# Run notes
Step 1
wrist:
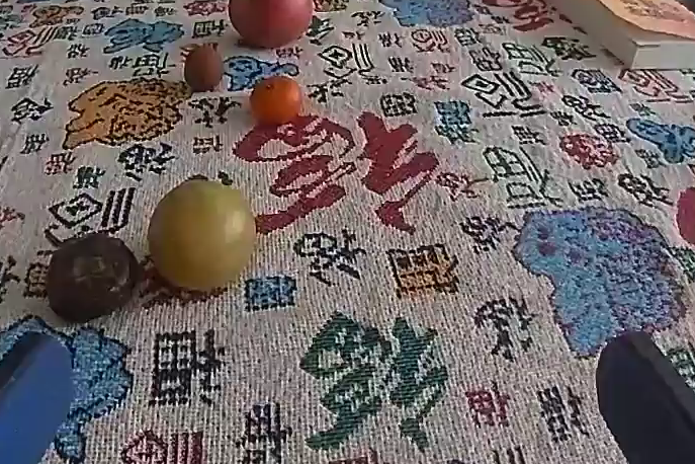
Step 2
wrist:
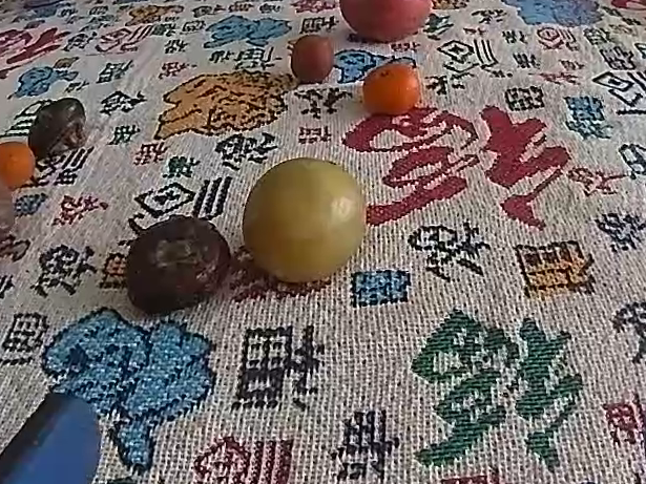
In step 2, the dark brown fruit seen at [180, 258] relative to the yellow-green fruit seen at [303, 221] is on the left.
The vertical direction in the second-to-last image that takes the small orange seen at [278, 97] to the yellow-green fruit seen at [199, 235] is down.
